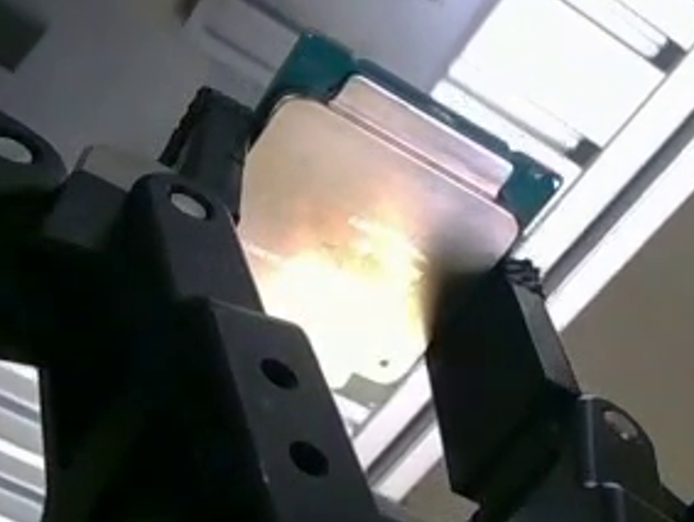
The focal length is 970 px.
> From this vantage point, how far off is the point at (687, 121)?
31.7 cm or so.
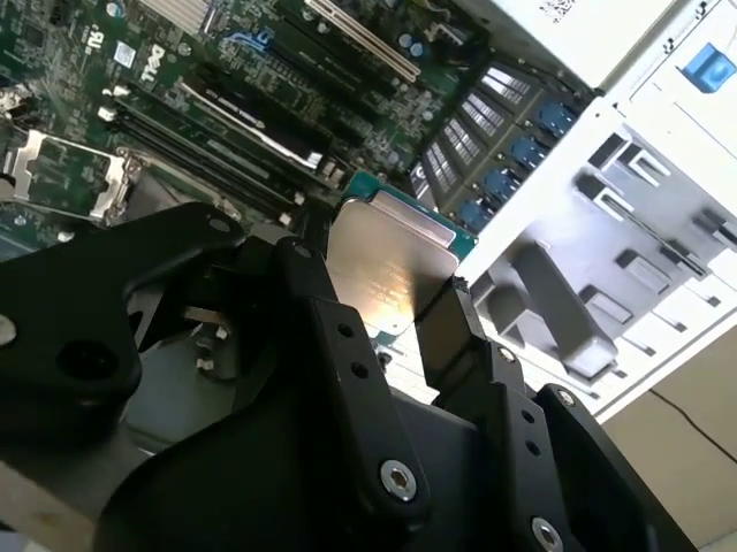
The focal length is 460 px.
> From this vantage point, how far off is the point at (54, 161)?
34.9 cm or so.
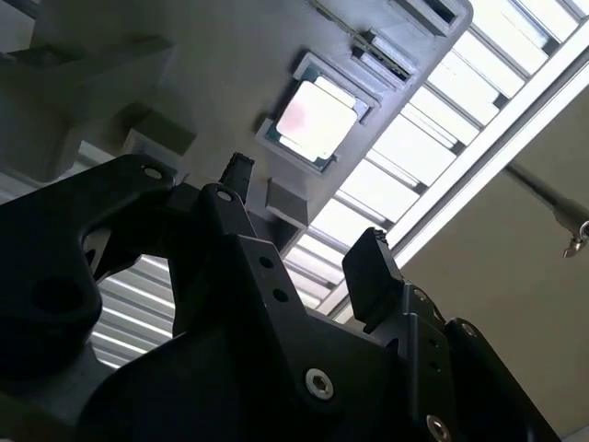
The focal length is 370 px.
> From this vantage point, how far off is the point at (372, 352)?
8.6 cm or so.
